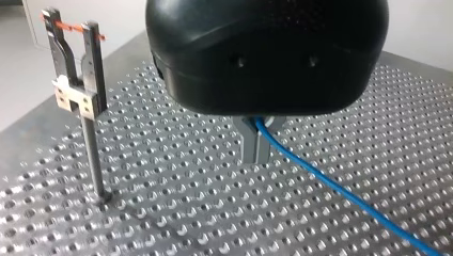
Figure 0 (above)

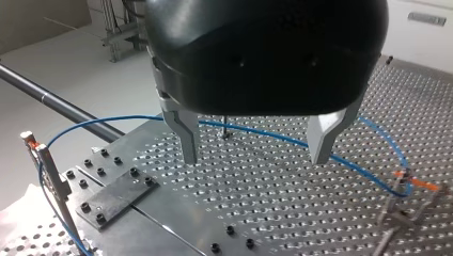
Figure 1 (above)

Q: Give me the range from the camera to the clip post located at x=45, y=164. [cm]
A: It's roughly 27.3 cm from the lens.
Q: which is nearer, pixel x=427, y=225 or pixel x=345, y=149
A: Pixel x=427, y=225 is the nearer one.
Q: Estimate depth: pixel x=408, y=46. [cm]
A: 107.8 cm or so.
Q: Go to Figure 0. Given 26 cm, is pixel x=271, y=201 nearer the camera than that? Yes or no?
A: No.
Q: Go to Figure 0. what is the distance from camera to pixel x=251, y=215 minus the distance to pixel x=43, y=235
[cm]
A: Pixel x=251, y=215 is farther by 4.6 cm.
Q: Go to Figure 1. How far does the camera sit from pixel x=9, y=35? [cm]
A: Looks like 225.3 cm.
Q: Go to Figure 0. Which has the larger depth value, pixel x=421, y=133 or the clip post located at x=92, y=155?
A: Pixel x=421, y=133.
